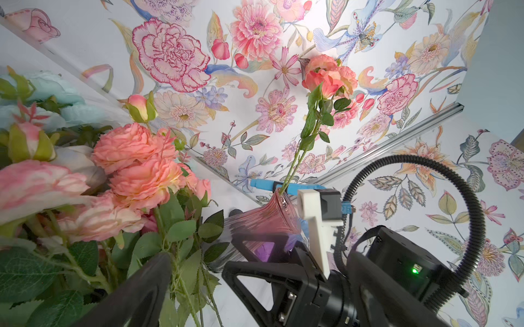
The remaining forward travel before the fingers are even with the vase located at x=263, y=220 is 22.1cm.
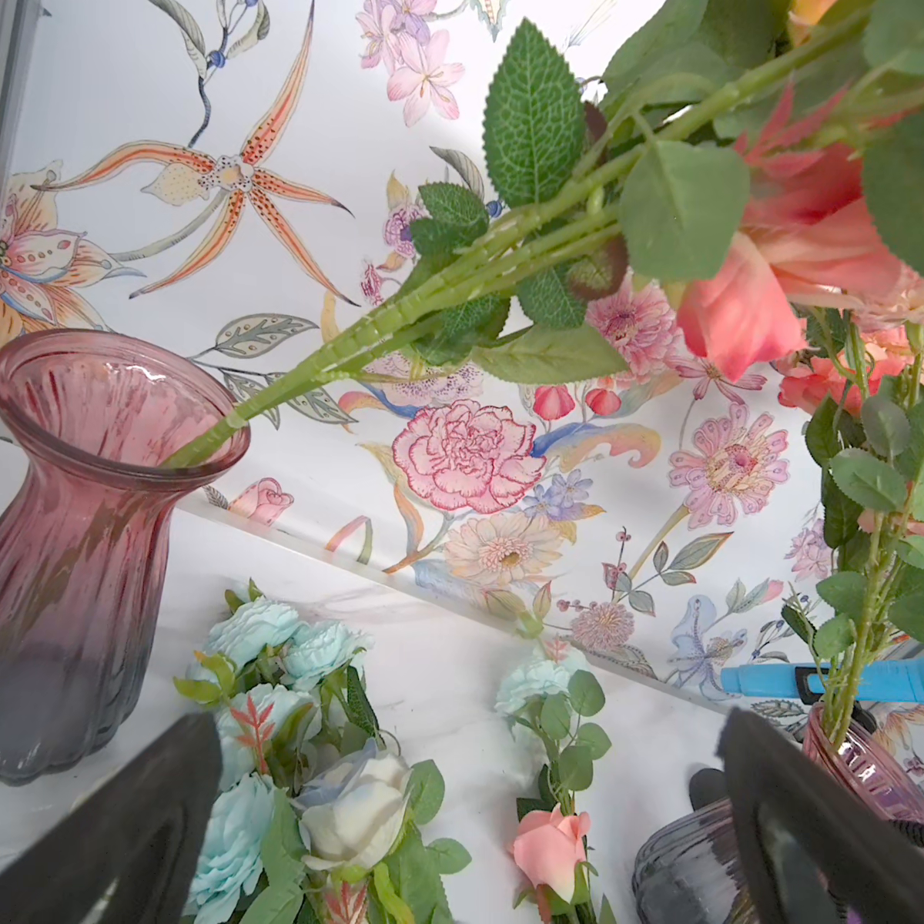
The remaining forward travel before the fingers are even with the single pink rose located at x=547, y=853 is 14.1cm.
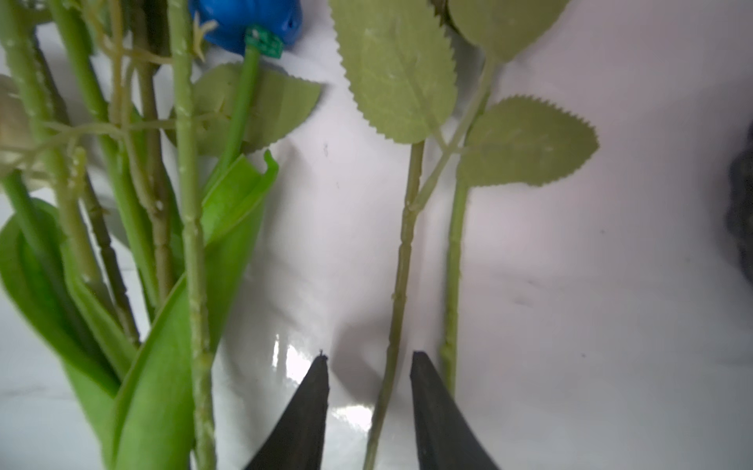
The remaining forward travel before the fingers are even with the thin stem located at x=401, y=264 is 2.0cm.
